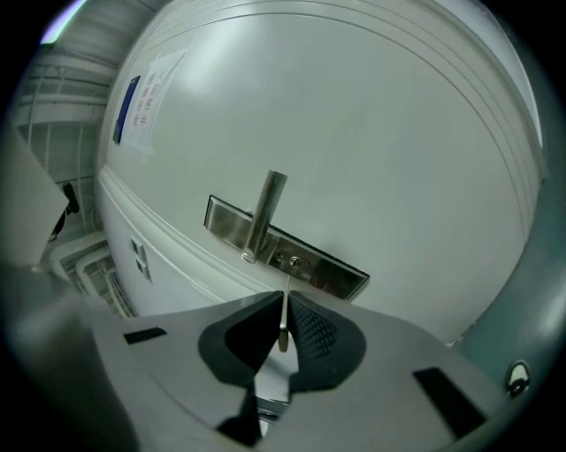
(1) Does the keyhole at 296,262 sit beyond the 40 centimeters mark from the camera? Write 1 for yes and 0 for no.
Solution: 0
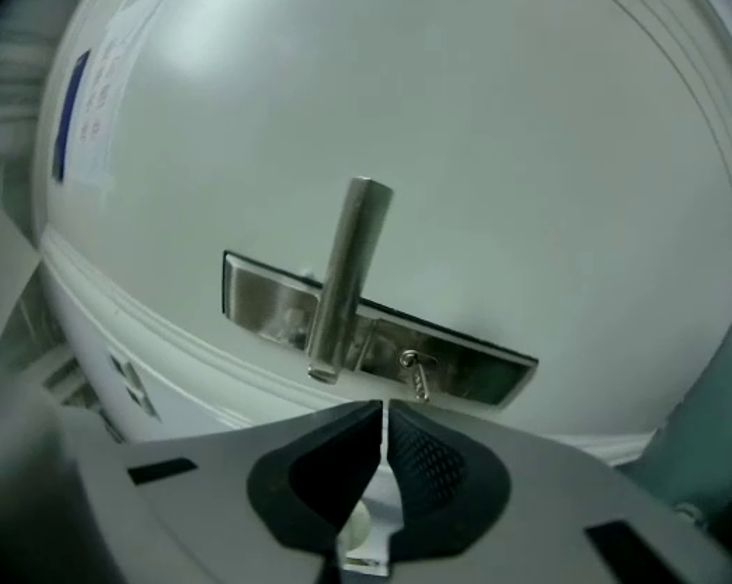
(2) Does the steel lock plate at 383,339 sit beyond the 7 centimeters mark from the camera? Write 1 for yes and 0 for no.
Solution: 1
